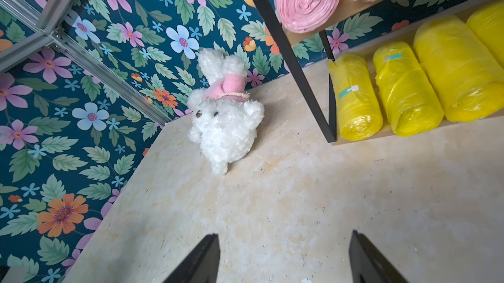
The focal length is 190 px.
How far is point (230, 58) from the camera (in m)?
0.405
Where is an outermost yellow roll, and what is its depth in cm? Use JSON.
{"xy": [475, 88], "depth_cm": 18.7}
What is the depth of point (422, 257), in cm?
17.7
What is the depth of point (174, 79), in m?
0.638
